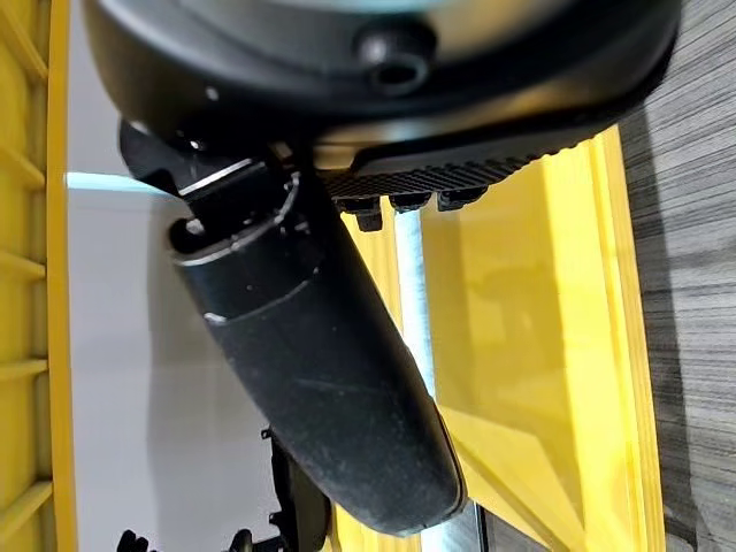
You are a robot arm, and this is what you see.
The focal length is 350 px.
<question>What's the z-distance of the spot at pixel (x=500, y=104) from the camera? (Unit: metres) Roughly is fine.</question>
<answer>0.06</answer>
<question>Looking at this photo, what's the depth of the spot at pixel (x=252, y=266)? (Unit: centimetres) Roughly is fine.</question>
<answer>7</answer>
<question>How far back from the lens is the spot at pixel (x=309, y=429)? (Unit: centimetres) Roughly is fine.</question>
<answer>8</answer>
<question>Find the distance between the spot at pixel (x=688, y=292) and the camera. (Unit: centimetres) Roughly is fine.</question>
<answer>58</answer>
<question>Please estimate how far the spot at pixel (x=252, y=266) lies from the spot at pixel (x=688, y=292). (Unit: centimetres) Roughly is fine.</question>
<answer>77</answer>
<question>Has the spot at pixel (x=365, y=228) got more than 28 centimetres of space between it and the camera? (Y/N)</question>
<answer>N</answer>
